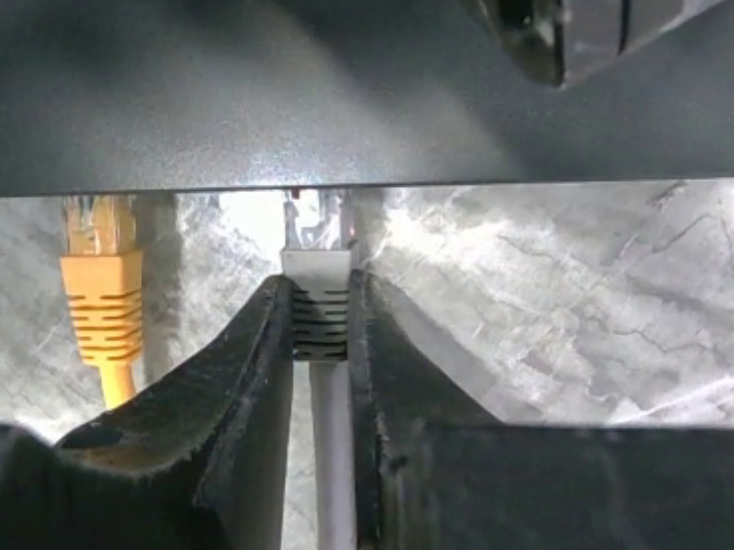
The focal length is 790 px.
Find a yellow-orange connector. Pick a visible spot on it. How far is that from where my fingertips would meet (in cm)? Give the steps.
Where the fingertips would meet: pixel (319, 291), depth ≈ 14.9 cm
Yellow-orange connector: pixel (104, 258), depth ≈ 15.0 cm
Forward = object depth − fingertip depth = 15.0 − 14.9 = 0.1 cm
Right of the fingertips ≈ -4.1 cm
Down from the fingertips ≈ -0.6 cm
Distance = √(forward² + right² + down²) = √(0.1² + (-4.1)² + (-0.6)²) = 4.1 cm
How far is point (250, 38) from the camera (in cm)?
12.8
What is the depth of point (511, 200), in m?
0.148
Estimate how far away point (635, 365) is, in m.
0.146
